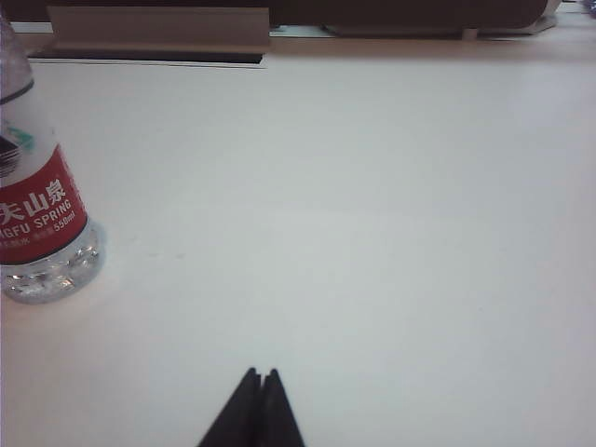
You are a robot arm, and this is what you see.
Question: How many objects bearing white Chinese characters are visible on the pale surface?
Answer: Only one.

Question: Is point (x=269, y=52) located more distant from the camera compared to point (x=18, y=269)? Answer yes or no.
Answer: Yes

Question: So how far away from us is the bottle at (x=42, y=219) in this picture? A rough figure will do. Say it as you would aloud.
Answer: Nine inches

Question: When you look at this picture and think about how far things are from the camera, which would you say is nearer, point (x=427, y=153) or point (x=52, y=154)?
Answer: Point (x=52, y=154)

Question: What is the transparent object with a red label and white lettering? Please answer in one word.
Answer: Bottle

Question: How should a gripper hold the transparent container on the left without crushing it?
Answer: Gently, around its sides.

